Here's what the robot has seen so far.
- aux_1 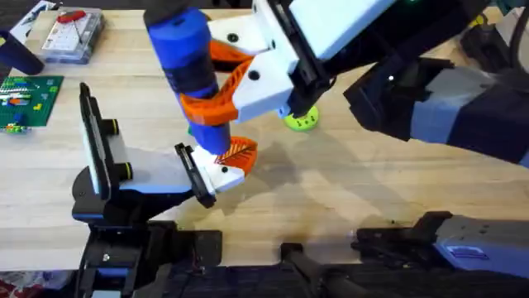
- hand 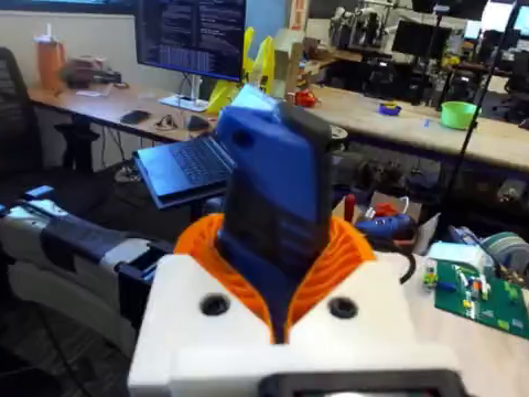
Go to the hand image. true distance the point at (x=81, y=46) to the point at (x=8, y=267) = 2.3 m
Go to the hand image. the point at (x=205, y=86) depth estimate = 2.2 m
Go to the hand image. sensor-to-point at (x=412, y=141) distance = 2.1 m
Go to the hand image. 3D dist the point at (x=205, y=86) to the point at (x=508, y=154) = 1.6 m
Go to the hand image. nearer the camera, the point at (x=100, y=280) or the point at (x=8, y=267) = the point at (x=100, y=280)
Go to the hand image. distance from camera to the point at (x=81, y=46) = 2.4 m
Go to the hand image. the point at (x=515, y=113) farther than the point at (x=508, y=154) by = 3.9 m
